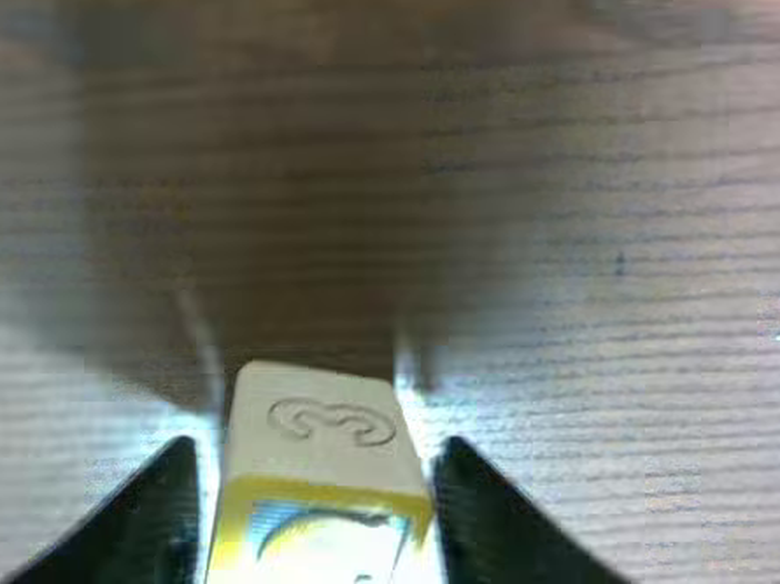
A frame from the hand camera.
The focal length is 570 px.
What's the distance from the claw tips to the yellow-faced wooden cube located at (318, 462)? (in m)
about 0.014 m

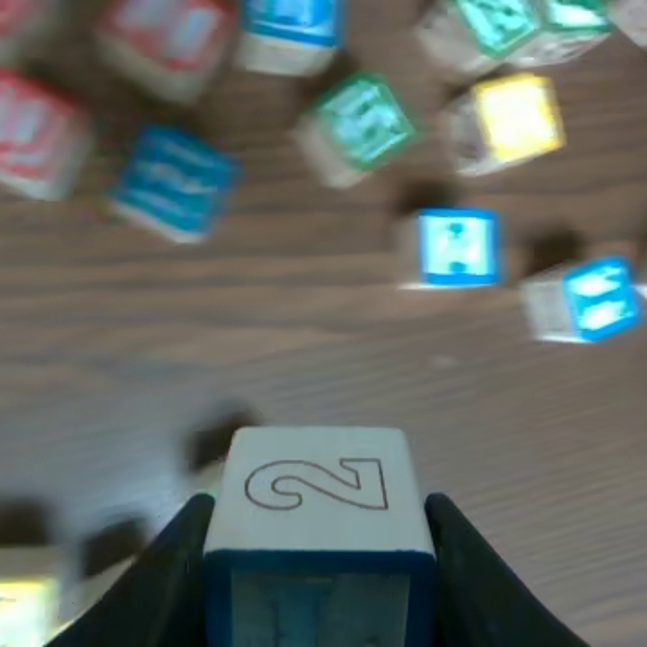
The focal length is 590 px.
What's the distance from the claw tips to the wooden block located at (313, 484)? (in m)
about 0.013 m

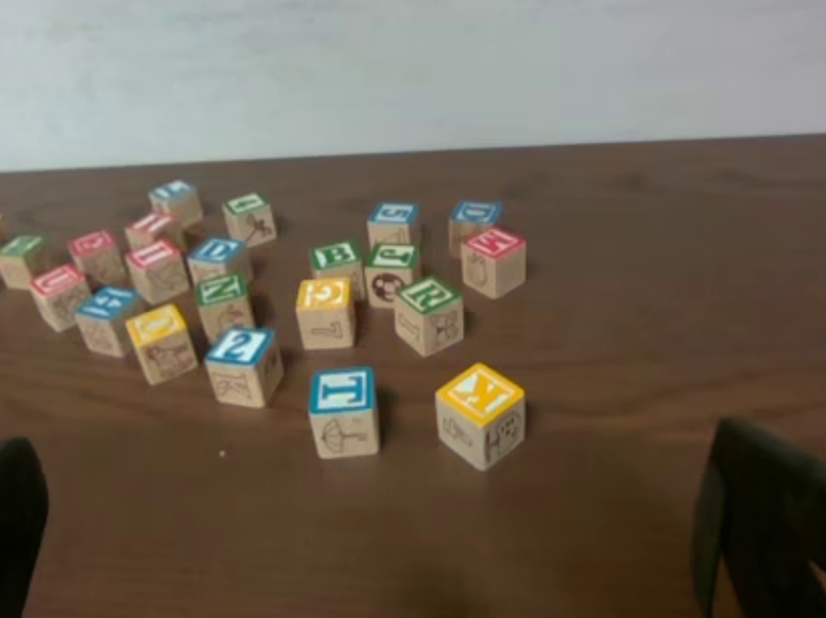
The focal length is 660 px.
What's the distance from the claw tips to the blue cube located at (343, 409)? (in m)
about 0.207 m

